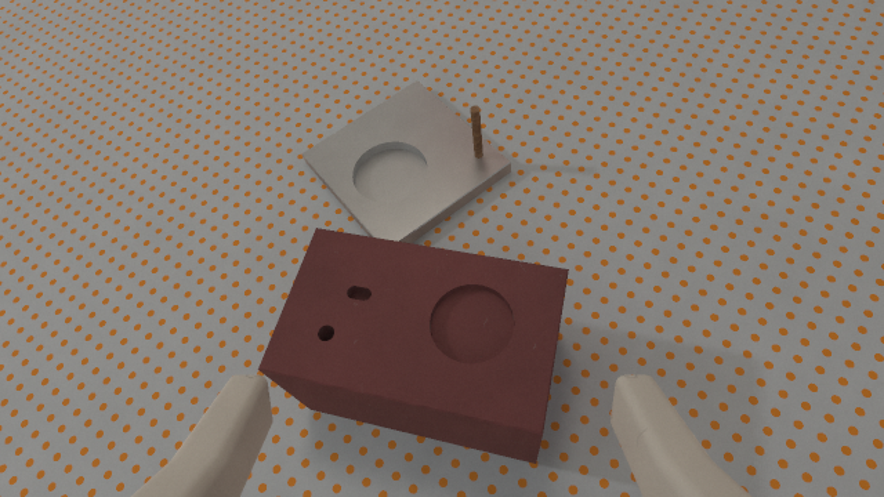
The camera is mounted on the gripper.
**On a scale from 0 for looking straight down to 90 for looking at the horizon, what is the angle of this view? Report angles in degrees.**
About 30°

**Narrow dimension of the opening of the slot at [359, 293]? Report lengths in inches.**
About 0.2 in

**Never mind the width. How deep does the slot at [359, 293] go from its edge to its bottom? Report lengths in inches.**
About 0.2 in

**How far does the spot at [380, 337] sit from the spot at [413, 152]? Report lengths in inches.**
About 5.2 in

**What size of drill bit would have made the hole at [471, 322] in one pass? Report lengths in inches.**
About 1.1 in

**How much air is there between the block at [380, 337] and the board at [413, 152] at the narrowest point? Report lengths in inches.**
About 0.7 in

